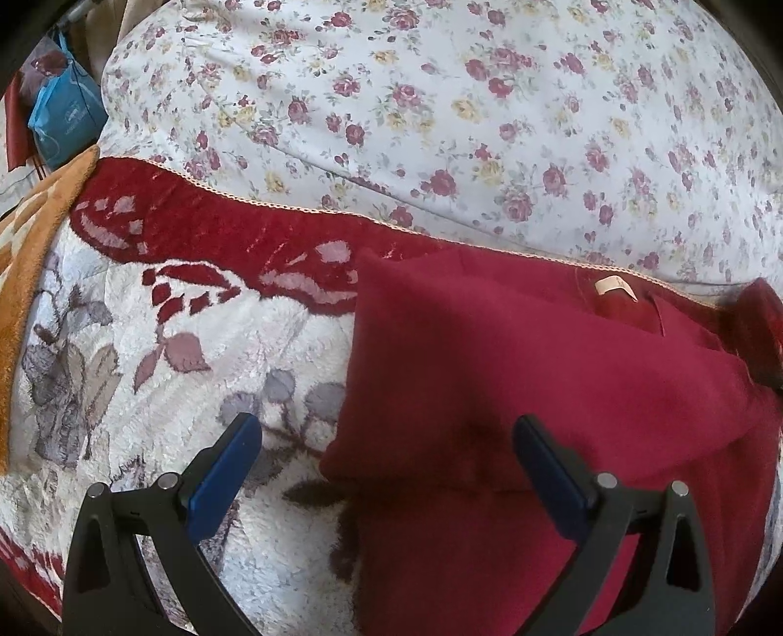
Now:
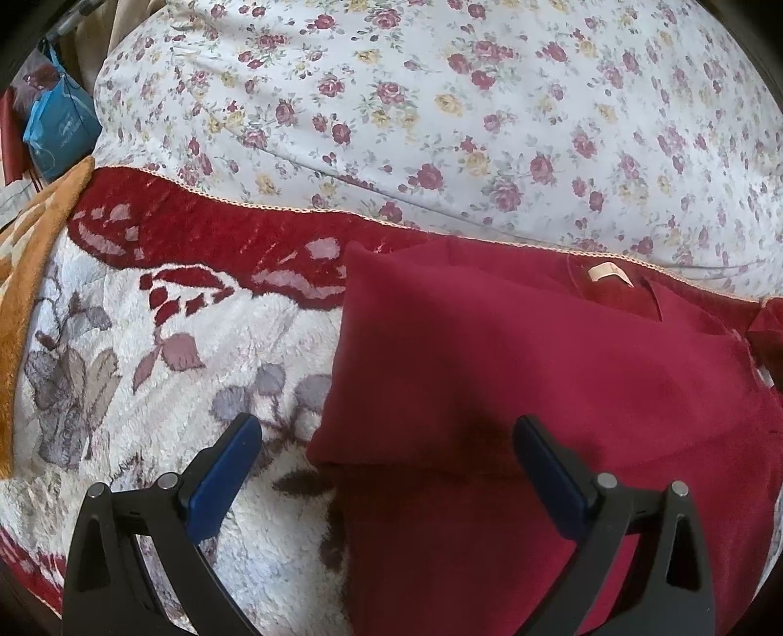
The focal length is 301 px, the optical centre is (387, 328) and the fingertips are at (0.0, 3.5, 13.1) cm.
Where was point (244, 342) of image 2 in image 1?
[253, 347]
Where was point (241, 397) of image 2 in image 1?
[250, 404]
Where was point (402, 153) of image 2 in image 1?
[416, 158]
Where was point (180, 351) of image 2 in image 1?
[184, 351]
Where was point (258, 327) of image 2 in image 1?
[267, 332]
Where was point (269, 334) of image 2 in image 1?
[279, 339]
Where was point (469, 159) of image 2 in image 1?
[483, 167]
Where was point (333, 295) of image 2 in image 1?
[344, 301]
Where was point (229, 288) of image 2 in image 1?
[235, 288]
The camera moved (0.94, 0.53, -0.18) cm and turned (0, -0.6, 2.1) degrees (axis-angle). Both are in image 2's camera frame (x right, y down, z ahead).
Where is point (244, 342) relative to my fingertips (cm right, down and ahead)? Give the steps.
Match in image 1: (253, 347)
Lens distortion: too large to triangulate
Depth by eye ≈ 16.7 cm
Right of the camera ≈ -8.6 cm
Down from the camera ≈ 0.9 cm
Offset = (right, down, depth) - fingertips = (-8.6, 0.9, 16.7) - (0.0, 3.5, 13.1) = (-8.6, -2.6, 3.6) cm
Between the fingers? no
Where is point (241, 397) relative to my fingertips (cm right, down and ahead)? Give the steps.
Match in image 1: (250, 404)
Lens distortion: too large to triangulate
Depth by eye ≈ 14.5 cm
Right of the camera ≈ -7.8 cm
Down from the camera ≈ 3.8 cm
Offset = (right, down, depth) - fingertips = (-7.8, 3.8, 14.5) - (0.0, 3.5, 13.1) = (-7.8, 0.3, 1.4) cm
Between the fingers? no
